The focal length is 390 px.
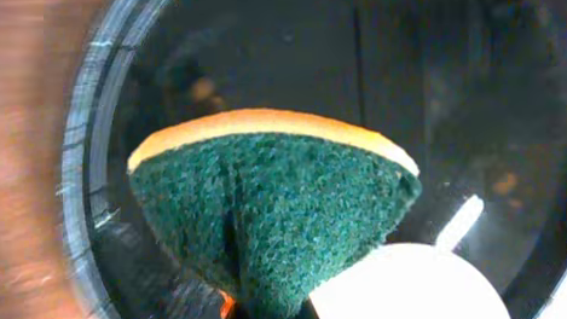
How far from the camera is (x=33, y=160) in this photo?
8.23 inches

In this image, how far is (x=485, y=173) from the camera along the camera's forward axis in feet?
0.919

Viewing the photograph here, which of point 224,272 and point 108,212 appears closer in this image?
point 224,272

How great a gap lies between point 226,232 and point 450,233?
9.61 inches

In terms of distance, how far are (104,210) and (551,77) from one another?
1.010 ft

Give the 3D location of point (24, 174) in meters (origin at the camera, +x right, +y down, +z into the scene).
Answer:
(-0.140, 0.008, 0.209)

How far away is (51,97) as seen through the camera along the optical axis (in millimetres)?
206

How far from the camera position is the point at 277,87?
0.232 meters

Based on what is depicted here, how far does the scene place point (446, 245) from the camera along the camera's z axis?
285 mm

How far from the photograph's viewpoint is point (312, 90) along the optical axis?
0.237m

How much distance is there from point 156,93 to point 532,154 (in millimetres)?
263

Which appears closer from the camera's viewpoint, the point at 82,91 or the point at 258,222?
the point at 258,222

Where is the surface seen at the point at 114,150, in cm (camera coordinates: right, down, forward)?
(-9.3, -0.5, 21.5)

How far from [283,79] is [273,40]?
22 millimetres

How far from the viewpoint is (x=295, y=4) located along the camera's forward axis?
0.736ft

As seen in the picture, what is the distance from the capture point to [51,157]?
8.32 inches
